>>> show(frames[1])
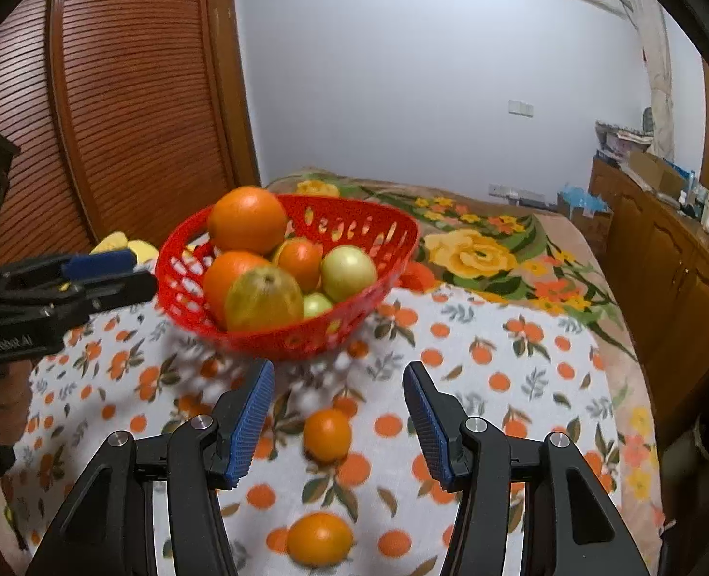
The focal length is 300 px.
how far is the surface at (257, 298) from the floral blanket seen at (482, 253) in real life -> 86 cm.
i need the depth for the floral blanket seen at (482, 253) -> 89 cm.
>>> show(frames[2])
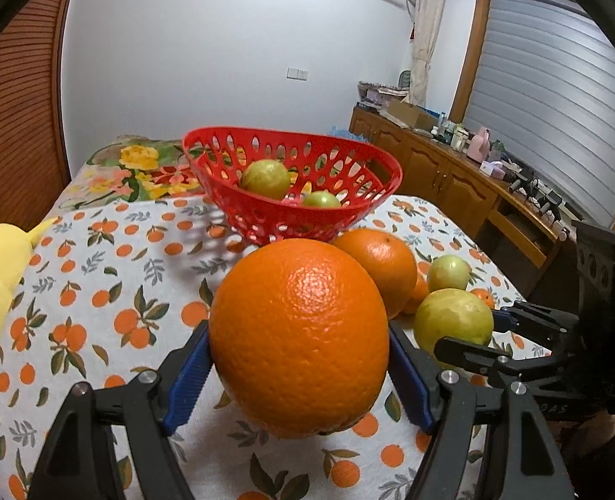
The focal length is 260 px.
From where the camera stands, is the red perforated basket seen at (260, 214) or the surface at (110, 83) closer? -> The red perforated basket seen at (260, 214).
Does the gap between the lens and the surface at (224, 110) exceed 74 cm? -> Yes.
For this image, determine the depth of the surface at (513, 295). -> 31 cm.
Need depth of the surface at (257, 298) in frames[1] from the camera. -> 19 cm.
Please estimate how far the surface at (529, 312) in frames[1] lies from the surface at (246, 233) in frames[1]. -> 31 cm.
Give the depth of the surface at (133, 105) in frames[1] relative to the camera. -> 64 cm.
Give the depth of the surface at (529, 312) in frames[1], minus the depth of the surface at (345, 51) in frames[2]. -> -143 cm.
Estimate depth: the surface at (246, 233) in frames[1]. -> 27 cm.
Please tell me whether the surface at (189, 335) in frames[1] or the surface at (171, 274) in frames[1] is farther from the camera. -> The surface at (189, 335) in frames[1].
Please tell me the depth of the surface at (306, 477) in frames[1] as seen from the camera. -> 18 cm.
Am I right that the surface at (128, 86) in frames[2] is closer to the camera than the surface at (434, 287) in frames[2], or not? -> No.
